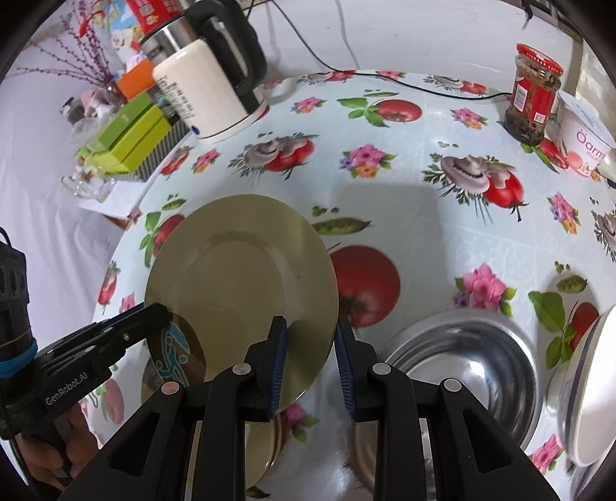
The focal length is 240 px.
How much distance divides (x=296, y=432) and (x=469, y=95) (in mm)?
486

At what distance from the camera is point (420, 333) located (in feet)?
0.38

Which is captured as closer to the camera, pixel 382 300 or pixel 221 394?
pixel 221 394

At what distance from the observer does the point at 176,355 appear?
0.14 metres

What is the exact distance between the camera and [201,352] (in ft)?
0.46

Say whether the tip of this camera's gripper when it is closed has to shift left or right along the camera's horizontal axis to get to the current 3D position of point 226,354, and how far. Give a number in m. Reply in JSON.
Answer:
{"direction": "left", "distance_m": 0.053}

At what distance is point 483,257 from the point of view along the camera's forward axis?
0.511 ft

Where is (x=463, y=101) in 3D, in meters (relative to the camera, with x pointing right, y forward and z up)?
(0.237, 0.238, 0.245)

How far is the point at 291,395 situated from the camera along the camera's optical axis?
0.356ft

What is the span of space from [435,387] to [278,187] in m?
0.23

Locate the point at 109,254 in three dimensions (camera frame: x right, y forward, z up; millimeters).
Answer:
(-947, 840, 37)

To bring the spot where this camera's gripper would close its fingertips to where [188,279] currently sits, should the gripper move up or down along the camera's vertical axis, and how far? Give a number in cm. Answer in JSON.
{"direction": "up", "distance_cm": 2.4}

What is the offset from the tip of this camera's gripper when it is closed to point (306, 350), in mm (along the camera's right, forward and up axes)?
(-1, -12, -9)

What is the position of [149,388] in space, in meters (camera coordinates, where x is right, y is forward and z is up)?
(-0.177, 0.194, -0.141)

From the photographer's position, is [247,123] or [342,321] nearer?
[342,321]

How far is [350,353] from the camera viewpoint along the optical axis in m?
0.09

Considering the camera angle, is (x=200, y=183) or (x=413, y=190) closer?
(x=413, y=190)

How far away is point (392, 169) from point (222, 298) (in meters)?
0.20

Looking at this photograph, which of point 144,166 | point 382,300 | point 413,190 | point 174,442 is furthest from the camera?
point 144,166

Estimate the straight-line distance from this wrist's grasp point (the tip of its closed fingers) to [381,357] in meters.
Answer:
0.04

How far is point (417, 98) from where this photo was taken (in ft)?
0.85

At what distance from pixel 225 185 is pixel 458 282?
0.907 ft

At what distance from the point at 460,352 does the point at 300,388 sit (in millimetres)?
108

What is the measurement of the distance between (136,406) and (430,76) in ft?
2.18

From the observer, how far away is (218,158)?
1.030ft

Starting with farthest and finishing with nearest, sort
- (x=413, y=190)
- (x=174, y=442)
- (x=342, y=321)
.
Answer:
(x=413, y=190) > (x=342, y=321) > (x=174, y=442)

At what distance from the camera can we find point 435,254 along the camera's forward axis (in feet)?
0.56
